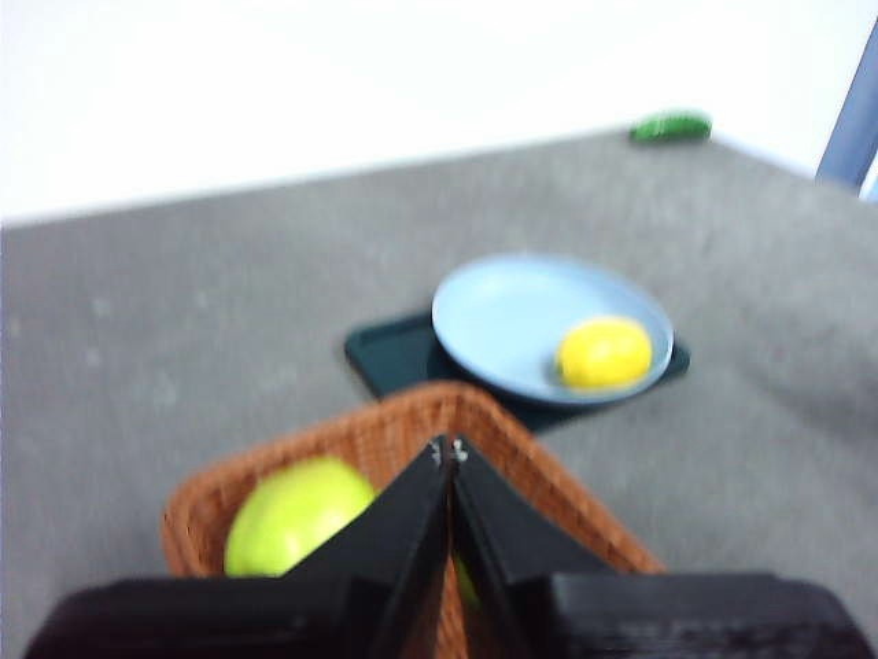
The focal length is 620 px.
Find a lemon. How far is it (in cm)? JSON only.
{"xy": [605, 350], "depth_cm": 46.2}
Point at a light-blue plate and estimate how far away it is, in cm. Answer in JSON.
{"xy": [504, 309], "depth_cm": 59.0}
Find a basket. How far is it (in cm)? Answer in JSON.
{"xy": [376, 438], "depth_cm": 37.7}
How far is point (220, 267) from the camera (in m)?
0.632
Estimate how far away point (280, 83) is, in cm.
74.4
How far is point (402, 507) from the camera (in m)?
0.098
